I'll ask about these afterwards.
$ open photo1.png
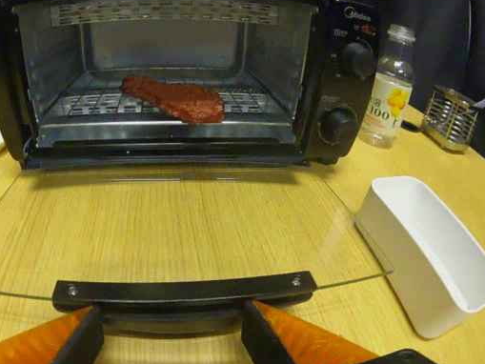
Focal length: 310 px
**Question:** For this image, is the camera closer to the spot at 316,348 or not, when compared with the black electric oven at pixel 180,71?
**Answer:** Yes.

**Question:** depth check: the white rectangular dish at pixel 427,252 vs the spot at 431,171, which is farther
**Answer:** The spot at 431,171.

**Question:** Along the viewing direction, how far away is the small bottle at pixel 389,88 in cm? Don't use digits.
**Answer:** Thirty-three centimetres.

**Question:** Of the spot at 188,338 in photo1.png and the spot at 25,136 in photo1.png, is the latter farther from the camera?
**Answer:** Yes.

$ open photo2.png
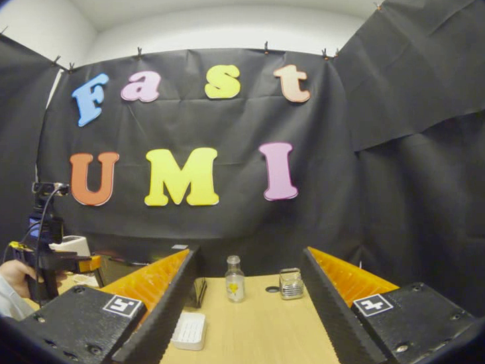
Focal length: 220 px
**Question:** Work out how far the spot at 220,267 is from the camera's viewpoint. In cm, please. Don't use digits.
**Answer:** Ninety-four centimetres.

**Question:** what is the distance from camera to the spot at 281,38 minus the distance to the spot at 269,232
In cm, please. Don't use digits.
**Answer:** Forty-two centimetres.

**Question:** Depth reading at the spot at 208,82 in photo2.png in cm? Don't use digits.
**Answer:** One hundred one centimetres.

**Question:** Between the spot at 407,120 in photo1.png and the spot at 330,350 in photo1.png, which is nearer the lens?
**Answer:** The spot at 330,350 in photo1.png.

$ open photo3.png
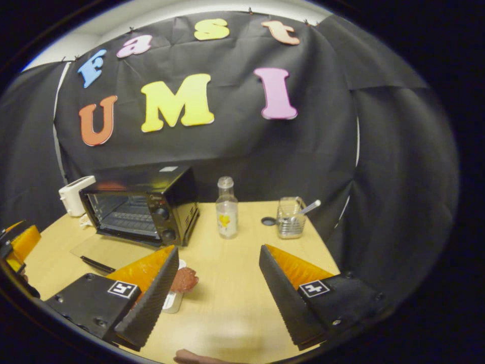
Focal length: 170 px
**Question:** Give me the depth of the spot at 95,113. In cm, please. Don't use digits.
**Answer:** Fifty-two centimetres.

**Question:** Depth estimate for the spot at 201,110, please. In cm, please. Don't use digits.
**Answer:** Sixty-four centimetres.

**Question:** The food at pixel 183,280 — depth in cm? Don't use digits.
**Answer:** Twenty-two centimetres.

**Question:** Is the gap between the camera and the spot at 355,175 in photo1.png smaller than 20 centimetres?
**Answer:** No.

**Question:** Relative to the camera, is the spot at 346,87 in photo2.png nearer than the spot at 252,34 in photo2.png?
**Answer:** Yes.

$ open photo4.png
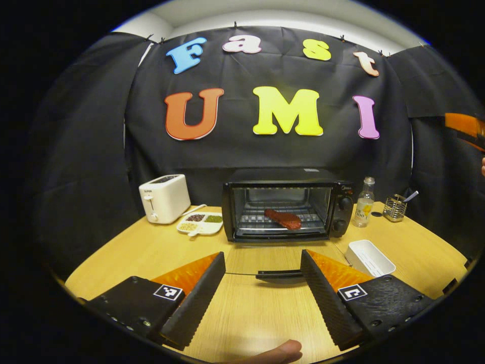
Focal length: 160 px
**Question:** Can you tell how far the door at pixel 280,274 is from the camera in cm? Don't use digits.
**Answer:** Twenty-five centimetres.

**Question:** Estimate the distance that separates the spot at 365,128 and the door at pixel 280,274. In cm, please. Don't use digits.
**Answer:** Eighty-one centimetres.

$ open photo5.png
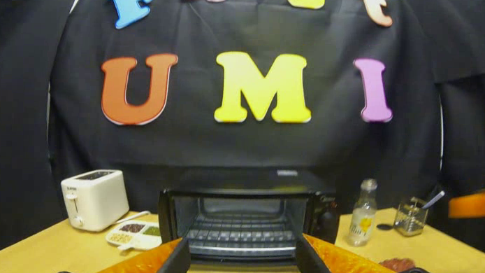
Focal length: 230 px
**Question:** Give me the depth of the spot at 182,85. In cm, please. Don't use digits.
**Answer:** Seventy-three centimetres.

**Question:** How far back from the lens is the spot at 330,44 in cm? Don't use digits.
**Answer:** Seventy-three centimetres.

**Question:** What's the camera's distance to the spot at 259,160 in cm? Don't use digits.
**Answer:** Seventy-two centimetres.

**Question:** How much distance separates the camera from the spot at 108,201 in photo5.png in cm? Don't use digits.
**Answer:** Fifty-two centimetres.

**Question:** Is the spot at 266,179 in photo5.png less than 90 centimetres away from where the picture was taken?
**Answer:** Yes.

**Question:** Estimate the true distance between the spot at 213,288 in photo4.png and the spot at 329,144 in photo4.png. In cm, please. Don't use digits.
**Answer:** Seventy-five centimetres.

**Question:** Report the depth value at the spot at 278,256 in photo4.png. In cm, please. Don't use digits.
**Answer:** Thirty-four centimetres.

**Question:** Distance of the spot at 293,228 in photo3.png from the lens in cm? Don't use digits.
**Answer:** Forty-seven centimetres.

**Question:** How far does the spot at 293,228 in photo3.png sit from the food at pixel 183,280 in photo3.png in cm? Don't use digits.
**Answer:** Thirty-six centimetres.

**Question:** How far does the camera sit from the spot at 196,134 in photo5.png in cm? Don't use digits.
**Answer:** Seventy-two centimetres.

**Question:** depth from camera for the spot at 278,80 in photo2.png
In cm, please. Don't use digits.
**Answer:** One hundred five centimetres.

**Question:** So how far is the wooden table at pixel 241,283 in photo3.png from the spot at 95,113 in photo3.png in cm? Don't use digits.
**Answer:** One hundred six centimetres.

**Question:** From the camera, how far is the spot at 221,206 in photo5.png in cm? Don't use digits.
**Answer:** Fifty-seven centimetres.

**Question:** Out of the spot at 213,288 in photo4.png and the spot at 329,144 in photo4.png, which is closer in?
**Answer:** The spot at 213,288 in photo4.png.

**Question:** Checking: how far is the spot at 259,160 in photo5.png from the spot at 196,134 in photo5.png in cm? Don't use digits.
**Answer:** Twenty-three centimetres.

